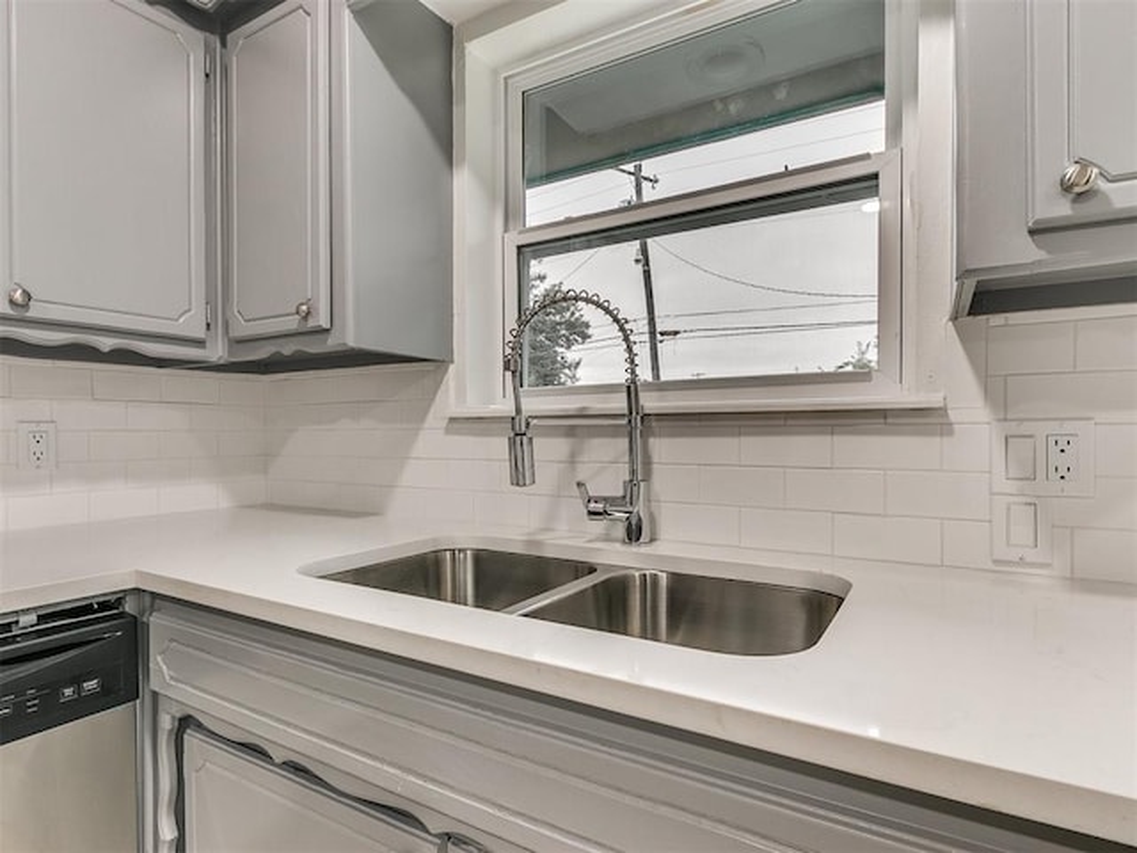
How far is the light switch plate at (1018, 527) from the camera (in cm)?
102.3
